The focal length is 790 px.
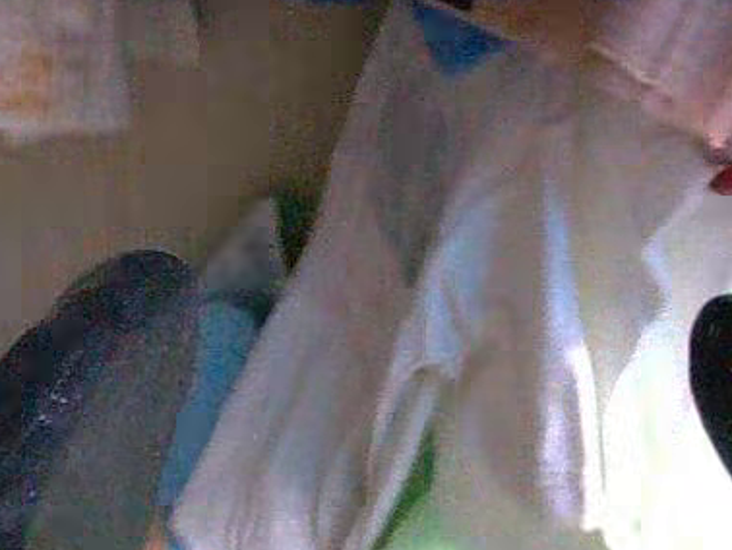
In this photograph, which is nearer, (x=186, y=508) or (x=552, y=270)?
(x=552, y=270)

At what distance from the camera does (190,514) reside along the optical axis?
1.595 feet

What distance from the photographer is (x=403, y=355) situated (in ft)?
1.067

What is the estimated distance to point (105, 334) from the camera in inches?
2.93

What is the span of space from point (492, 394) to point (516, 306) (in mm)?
41

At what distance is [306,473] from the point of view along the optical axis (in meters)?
0.443

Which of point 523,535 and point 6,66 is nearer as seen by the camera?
point 523,535

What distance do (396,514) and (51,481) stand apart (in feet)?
1.090

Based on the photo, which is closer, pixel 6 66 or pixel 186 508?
pixel 6 66

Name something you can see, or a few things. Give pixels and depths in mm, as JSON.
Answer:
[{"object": "white cloth", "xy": [508, 374], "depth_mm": 275}]

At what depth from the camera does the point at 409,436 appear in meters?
0.354

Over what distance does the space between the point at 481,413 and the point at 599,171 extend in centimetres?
11.4

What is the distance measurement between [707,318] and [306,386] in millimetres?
379

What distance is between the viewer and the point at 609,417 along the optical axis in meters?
0.240

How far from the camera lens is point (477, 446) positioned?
30.7 centimetres

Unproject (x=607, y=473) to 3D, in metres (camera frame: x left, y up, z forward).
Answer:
(-0.075, -0.062, 0.241)

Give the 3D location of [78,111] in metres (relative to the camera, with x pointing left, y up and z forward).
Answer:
(0.153, 0.087, 0.421)

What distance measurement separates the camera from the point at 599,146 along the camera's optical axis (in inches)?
8.85
